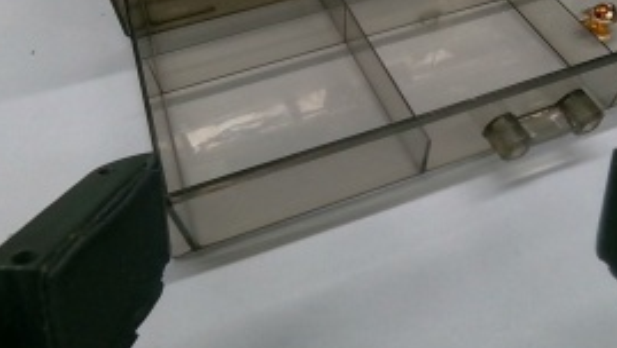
### What is the distance between the camera and point (416, 76) in cm?
18.1 centimeters.

### Tell me the distance from the camera to point (44, 184). [cm]
16.6 centimeters.

### quick q: point (336, 298) under 8 centimeters from the cam? (yes/no)
No.

### Camera-to-point (239, 307) range in cm?
13.8 centimeters.

